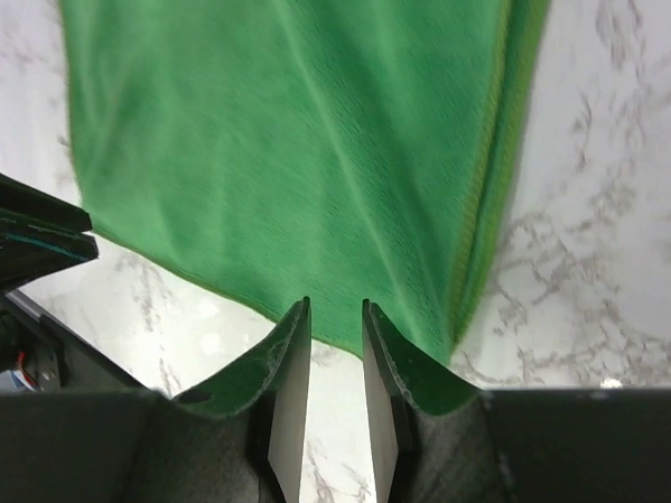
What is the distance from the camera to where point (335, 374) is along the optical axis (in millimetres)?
231

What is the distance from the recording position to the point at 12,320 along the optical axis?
1.516 ft

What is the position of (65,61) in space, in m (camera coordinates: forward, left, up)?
(0.306, 0.189, 0.134)

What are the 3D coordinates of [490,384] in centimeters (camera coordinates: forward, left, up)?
(18.1, -6.4, -5.6)

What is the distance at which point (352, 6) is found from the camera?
167 millimetres

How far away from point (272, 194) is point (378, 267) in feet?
0.21

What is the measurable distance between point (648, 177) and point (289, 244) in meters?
0.15

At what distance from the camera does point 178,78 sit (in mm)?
233

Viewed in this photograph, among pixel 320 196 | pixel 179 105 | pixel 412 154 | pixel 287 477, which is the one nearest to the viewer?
pixel 287 477

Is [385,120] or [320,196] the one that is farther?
[320,196]

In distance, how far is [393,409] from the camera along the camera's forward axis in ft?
0.26

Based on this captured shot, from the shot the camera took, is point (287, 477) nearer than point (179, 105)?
Yes

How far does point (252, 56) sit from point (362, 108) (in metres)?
0.07

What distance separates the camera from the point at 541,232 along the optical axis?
155 mm

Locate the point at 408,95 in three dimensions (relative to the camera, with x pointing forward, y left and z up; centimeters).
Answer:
(16.3, -2.7, 5.8)

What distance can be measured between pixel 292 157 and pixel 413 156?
5.9cm

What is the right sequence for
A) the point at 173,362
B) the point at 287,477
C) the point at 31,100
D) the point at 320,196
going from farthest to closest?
1. the point at 31,100
2. the point at 173,362
3. the point at 320,196
4. the point at 287,477

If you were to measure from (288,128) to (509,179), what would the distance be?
99 mm

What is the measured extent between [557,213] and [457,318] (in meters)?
0.06

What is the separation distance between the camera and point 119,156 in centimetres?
27.8

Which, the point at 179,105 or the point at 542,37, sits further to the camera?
the point at 179,105

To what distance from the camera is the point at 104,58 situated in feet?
0.89

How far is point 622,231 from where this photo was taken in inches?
5.54
